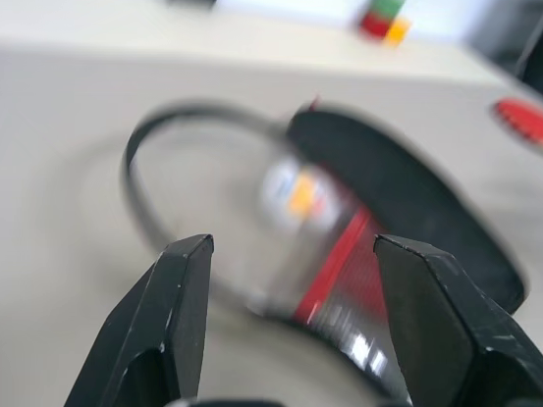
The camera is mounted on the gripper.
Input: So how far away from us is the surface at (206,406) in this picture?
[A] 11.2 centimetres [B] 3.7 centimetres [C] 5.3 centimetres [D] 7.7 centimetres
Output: [C]
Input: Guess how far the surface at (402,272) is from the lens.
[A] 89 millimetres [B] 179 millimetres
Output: [A]
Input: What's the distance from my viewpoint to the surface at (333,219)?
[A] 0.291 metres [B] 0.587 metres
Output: [A]
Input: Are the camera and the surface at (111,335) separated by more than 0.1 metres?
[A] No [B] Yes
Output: [A]
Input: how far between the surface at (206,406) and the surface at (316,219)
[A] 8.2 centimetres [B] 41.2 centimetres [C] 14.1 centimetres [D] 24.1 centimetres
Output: [D]
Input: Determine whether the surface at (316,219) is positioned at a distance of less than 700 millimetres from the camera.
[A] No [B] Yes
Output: [B]
